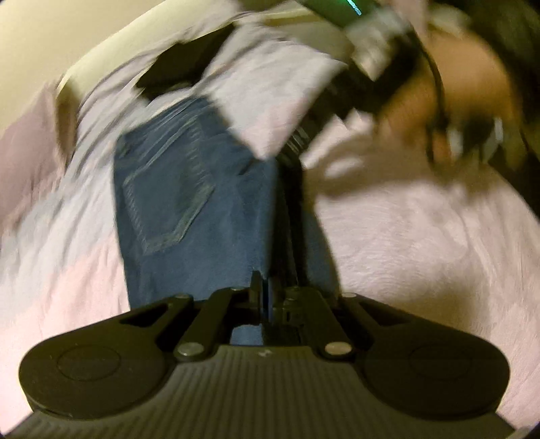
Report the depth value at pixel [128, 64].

approx. 63.8 centimeters

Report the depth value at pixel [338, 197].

approx. 23.8 centimeters

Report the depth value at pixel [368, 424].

approx. 3.6 centimeters

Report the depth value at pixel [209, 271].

approx. 25.0 centimeters

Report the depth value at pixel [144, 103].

approx. 48.9 centimeters

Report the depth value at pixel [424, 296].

approx. 17.2 centimeters

